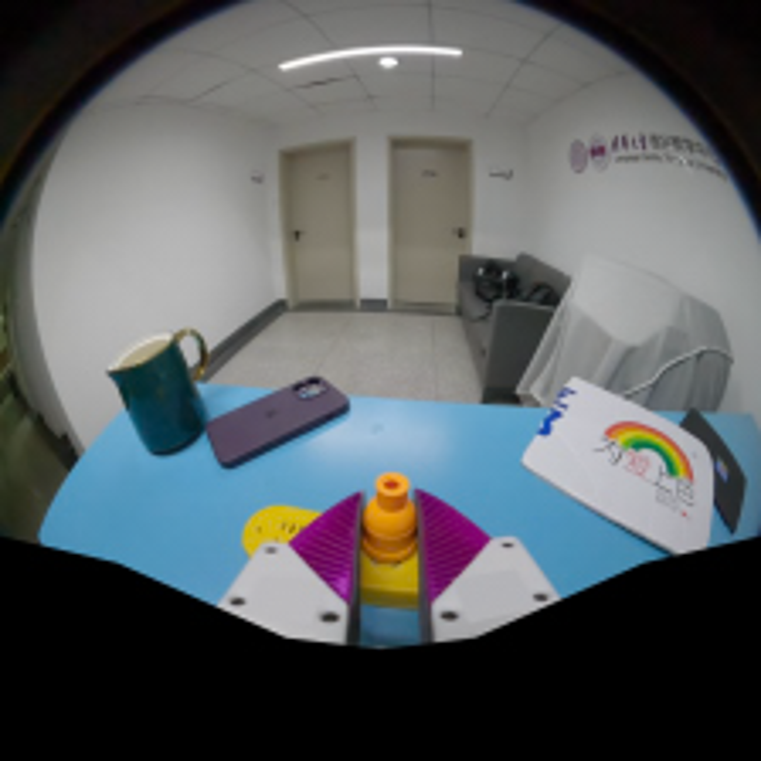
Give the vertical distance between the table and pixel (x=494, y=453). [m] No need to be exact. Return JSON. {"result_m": 0.00}
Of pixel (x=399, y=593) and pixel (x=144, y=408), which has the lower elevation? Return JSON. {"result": "pixel (x=399, y=593)"}
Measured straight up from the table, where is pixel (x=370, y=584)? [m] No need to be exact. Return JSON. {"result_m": 0.03}
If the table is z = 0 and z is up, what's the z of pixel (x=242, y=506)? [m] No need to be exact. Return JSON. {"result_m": 0.00}
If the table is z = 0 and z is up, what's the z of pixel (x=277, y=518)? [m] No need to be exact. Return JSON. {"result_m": 0.03}
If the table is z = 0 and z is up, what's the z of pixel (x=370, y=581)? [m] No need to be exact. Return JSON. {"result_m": 0.03}
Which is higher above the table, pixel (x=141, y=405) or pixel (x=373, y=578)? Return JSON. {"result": "pixel (x=141, y=405)"}
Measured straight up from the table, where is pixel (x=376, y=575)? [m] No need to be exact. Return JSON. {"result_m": 0.03}
